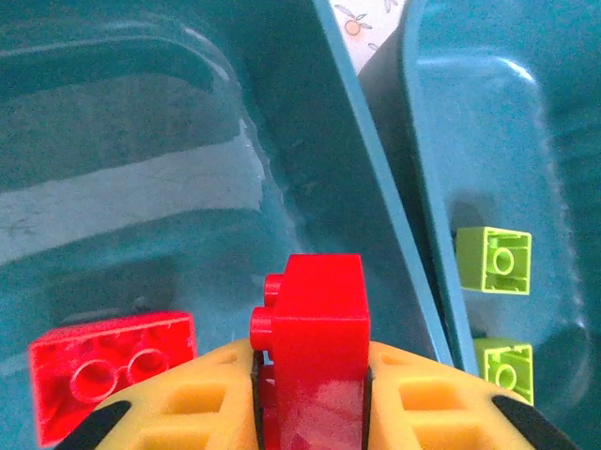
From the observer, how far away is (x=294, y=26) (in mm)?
115

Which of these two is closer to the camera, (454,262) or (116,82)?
(454,262)

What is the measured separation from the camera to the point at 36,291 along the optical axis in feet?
0.423

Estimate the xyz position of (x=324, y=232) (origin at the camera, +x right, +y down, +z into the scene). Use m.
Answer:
(0.008, 0.003, 0.147)

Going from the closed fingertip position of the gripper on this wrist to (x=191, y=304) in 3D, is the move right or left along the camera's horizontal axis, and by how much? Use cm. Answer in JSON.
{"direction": "left", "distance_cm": 4.7}

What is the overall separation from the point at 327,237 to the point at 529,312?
0.150m

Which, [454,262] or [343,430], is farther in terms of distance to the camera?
[454,262]

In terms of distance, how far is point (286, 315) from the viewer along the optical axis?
0.071m

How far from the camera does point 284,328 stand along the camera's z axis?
0.071 metres

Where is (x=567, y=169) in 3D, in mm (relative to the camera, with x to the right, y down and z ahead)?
(162, -35, 222)

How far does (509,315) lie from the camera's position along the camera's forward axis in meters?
0.210

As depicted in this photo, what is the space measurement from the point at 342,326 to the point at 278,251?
0.093m

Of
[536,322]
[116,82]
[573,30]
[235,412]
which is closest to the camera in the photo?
[235,412]

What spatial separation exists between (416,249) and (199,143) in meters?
0.096

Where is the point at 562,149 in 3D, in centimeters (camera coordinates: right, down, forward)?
(15.9, -4.7, 22.2)

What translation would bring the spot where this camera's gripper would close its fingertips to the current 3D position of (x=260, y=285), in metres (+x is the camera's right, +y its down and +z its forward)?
(-0.020, -0.008, 0.064)

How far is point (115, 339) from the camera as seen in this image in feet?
0.390

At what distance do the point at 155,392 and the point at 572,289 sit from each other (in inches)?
10.03

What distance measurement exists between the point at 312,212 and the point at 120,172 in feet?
0.250

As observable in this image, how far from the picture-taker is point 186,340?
12.7 cm

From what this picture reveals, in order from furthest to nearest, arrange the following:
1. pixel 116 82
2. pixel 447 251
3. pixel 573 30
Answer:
pixel 573 30 → pixel 116 82 → pixel 447 251

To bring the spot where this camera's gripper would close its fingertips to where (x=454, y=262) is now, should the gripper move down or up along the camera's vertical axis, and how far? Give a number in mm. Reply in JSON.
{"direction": "up", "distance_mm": 22}

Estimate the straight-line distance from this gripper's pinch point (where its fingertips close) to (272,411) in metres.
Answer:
0.018

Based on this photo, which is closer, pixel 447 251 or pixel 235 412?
pixel 235 412

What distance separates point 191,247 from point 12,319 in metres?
0.064

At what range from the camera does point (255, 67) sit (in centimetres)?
14.1

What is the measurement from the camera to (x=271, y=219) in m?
0.161
